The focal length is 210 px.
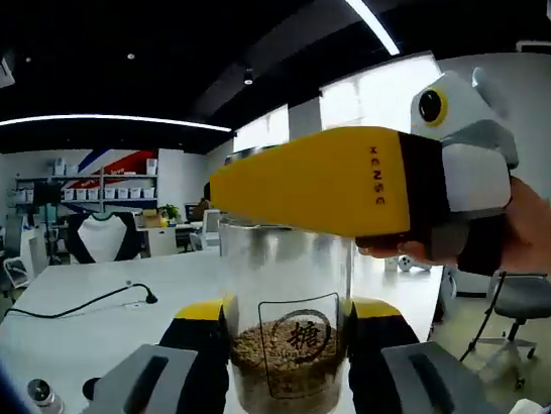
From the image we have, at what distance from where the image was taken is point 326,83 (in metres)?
2.512

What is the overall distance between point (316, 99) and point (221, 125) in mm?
2139

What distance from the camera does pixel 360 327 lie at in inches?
2.87

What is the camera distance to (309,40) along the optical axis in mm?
1772

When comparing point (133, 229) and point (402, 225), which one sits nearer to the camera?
point (402, 225)

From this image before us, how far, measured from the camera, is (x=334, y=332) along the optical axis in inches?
2.84

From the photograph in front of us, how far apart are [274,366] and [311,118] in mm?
3071

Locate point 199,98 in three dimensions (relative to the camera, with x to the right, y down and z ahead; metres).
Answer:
(-1.278, -1.769, 3.010)

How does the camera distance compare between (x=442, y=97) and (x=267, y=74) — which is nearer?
(x=442, y=97)

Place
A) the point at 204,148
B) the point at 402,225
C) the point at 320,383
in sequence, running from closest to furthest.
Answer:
the point at 402,225, the point at 320,383, the point at 204,148

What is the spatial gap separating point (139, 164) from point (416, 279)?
5.463m

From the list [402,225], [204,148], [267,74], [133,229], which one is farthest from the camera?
[204,148]

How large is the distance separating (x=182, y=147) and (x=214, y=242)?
11.833 ft

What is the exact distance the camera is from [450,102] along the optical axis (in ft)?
0.265

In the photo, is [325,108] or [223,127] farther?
[223,127]

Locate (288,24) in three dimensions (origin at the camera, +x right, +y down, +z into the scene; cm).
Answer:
(8.7, -179.5, 151.9)

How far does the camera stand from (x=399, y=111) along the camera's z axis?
1925mm

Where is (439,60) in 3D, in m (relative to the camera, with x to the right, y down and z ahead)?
(1.779, -1.642, 1.375)

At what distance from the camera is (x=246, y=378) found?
73 millimetres

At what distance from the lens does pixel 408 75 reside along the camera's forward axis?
1.734 meters

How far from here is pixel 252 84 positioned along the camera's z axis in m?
2.794

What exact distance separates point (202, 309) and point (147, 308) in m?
0.504

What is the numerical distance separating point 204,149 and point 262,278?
579.9cm
